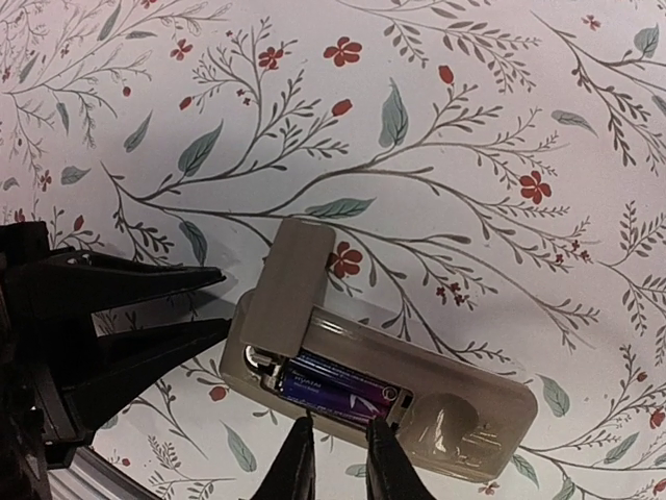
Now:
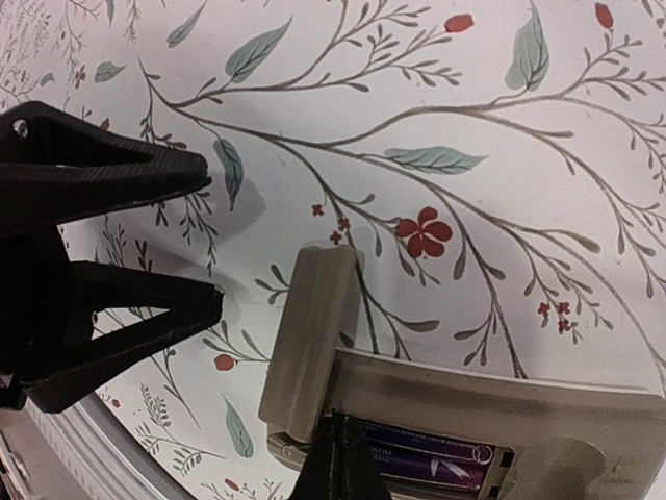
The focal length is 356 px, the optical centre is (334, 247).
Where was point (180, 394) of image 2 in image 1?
[185, 433]
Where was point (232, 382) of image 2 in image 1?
[227, 408]
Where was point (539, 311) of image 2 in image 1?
[437, 294]
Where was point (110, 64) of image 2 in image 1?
[74, 168]
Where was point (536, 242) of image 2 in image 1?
[422, 247]
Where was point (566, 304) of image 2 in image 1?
[456, 284]
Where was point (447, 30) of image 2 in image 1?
[334, 114]
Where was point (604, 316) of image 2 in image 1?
[487, 285]
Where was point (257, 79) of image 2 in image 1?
[204, 172]
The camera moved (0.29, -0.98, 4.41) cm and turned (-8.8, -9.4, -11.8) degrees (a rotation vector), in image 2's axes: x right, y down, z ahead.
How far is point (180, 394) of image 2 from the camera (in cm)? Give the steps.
In image 1: (185, 433)
Lens distortion: too large to triangulate
Depth by eye ≈ 14.5 cm
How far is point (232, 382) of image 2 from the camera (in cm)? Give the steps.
In image 1: (227, 408)
Lens distortion: too large to triangulate
Depth by eye ≈ 13.2 cm
